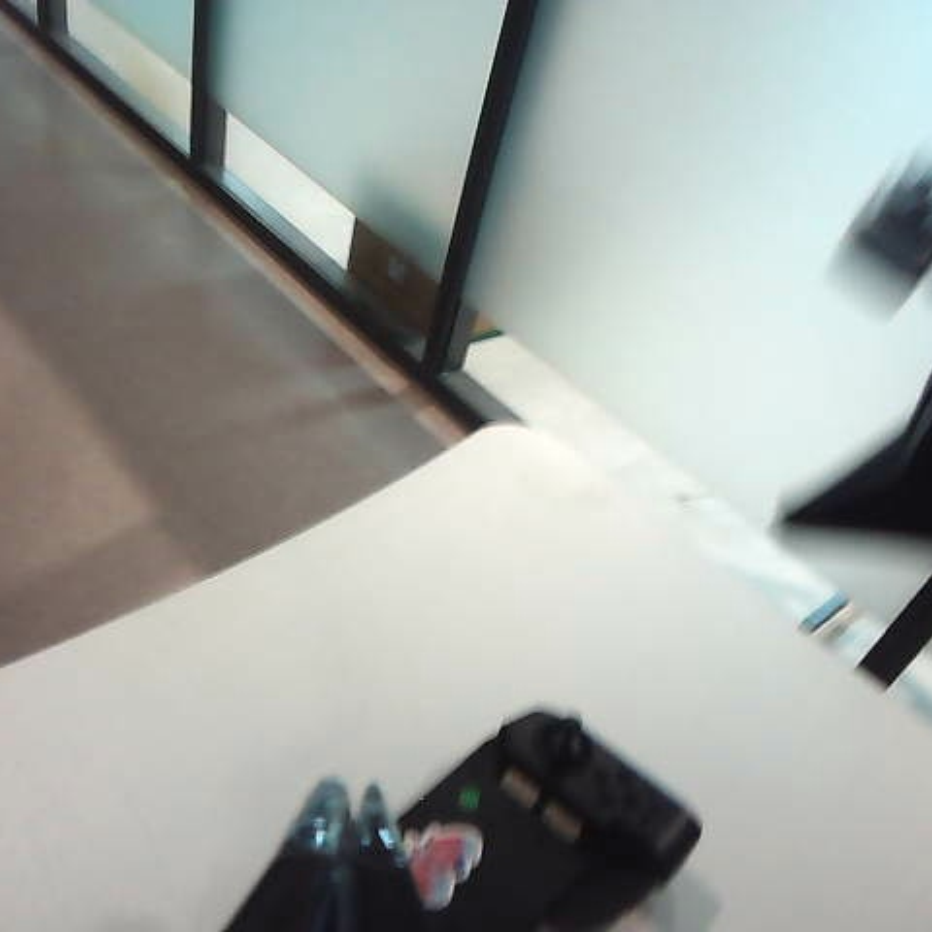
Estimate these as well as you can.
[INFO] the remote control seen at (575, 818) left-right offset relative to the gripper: 7 centimetres right
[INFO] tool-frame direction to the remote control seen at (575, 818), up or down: down
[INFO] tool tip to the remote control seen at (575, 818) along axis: 23 centimetres
